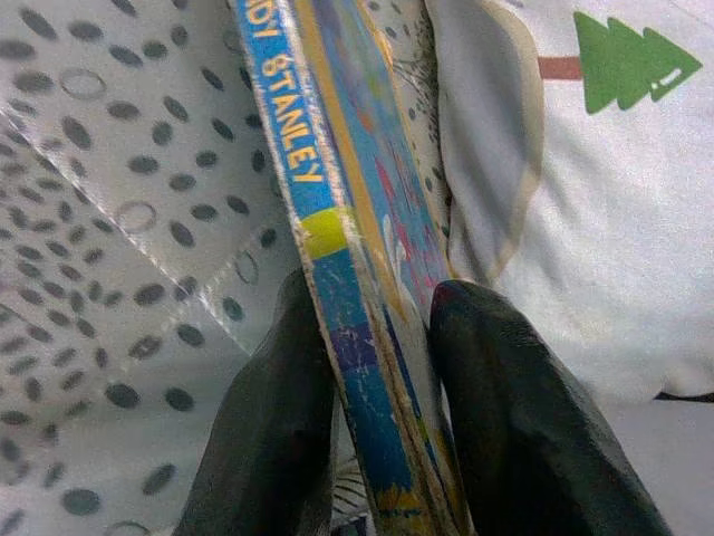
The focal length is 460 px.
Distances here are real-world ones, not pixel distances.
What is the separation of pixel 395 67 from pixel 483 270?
11.7 cm

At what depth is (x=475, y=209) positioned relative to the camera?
9.89 inches

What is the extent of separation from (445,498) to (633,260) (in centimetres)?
16.8

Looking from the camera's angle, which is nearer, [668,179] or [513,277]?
[668,179]

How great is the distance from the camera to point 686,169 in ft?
0.606

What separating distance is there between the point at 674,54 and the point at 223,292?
7.97 inches

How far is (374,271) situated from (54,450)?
0.082 m

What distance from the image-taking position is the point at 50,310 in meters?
0.102

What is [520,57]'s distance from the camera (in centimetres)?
22.4

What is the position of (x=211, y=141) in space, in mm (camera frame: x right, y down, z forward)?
(-45, -38, 138)

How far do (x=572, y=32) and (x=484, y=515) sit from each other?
8.36 inches

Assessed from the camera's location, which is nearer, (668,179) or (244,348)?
(244,348)

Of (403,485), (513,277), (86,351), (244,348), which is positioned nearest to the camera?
(403,485)

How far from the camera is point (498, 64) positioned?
238mm

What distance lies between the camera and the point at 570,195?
20.5 cm

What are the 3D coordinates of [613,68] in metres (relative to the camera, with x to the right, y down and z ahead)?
(0.109, -0.085, 0.194)

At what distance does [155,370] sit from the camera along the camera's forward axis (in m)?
0.113

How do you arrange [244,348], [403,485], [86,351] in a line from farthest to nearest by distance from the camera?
[244,348]
[86,351]
[403,485]

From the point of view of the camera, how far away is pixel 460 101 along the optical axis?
0.850 feet

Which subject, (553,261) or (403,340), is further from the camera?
(553,261)

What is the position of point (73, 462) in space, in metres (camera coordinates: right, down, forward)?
(-0.062, 0.042, 0.098)

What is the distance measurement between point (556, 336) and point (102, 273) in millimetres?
188

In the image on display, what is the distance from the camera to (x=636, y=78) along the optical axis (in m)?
0.190
